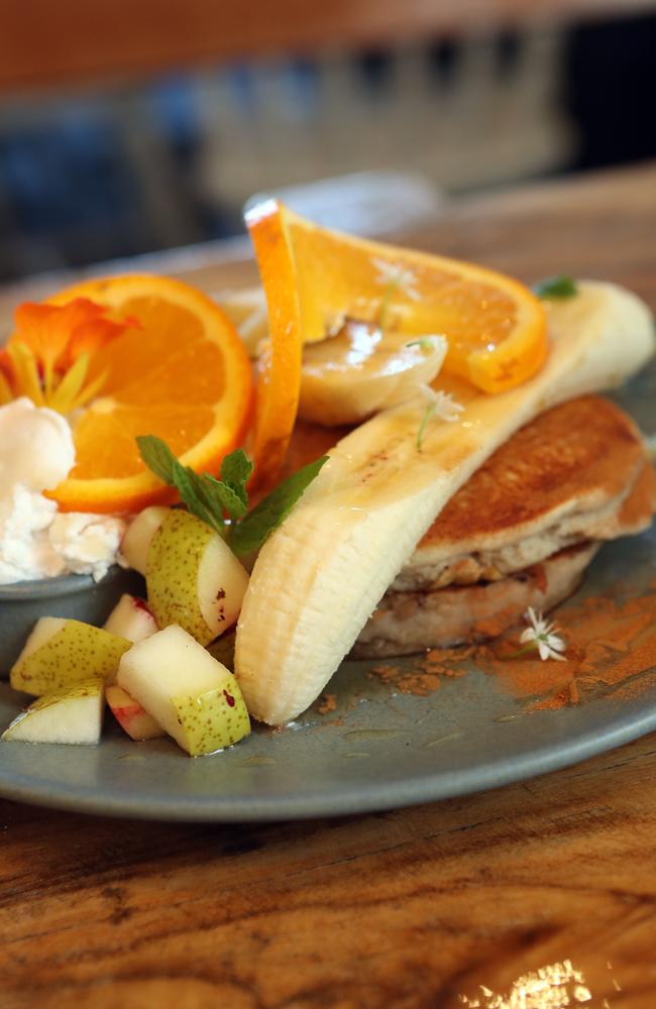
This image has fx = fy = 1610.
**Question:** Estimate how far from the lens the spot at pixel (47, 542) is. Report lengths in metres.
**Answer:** 0.443

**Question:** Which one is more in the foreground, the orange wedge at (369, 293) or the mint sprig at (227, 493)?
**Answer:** mint sprig

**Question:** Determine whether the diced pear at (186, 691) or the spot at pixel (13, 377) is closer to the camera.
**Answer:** diced pear at (186, 691)

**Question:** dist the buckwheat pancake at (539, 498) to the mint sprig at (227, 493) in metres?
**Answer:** 0.087

